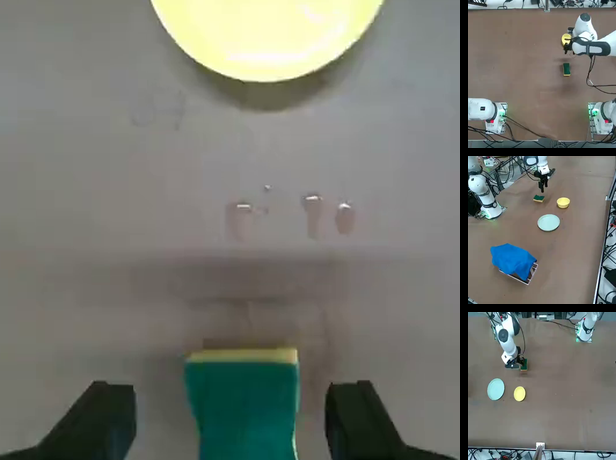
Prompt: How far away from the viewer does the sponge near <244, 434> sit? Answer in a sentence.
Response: Along the camera's viewing axis, the sponge near <244, 434> is 26.6 centimeters out.

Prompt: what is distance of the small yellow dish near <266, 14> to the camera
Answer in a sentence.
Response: From the lens, the small yellow dish near <266, 14> is about 25.7 centimeters away.

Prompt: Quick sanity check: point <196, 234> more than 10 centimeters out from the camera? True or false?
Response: True.

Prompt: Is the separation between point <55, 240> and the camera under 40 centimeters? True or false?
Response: True.

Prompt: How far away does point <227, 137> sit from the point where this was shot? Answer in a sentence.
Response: As far as I can tell, point <227, 137> is 27.4 centimeters from the camera.

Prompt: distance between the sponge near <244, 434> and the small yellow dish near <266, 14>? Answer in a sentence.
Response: Measured point to point, the sponge near <244, 434> and the small yellow dish near <266, 14> are 24.7 centimeters apart.

